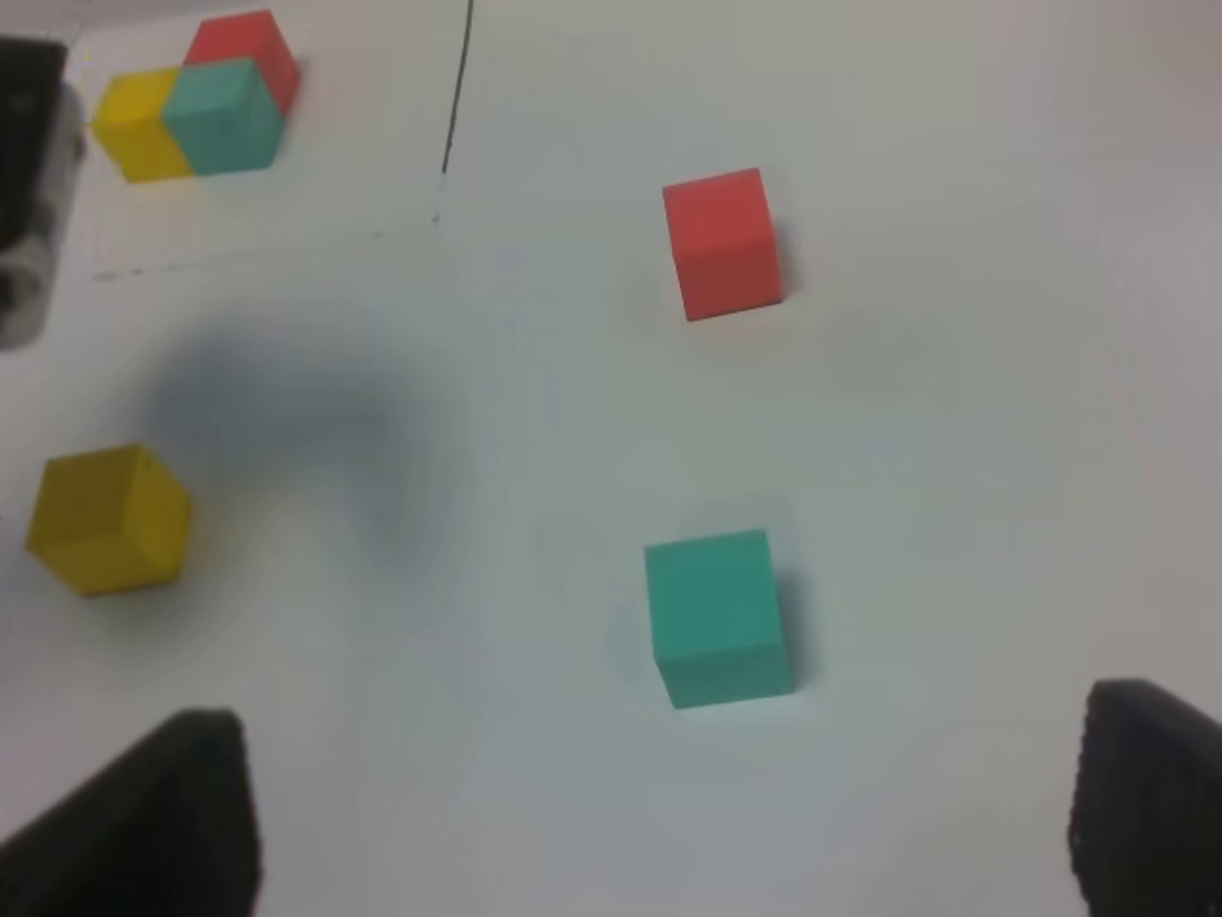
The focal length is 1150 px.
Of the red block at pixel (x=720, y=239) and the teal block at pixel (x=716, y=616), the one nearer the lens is the teal block.
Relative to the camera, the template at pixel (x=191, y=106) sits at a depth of 56.9 cm.
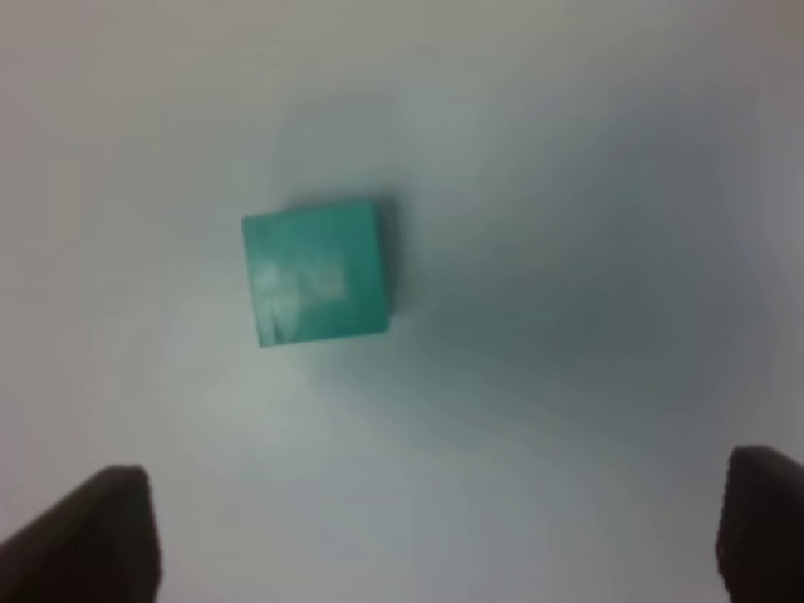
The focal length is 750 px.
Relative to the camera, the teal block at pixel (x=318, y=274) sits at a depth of 22.7 cm.
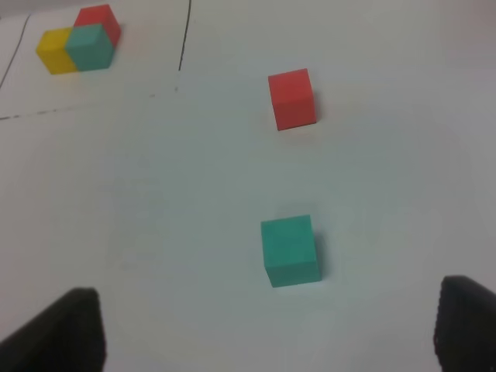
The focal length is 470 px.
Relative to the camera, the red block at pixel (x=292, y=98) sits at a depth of 44.6 cm.
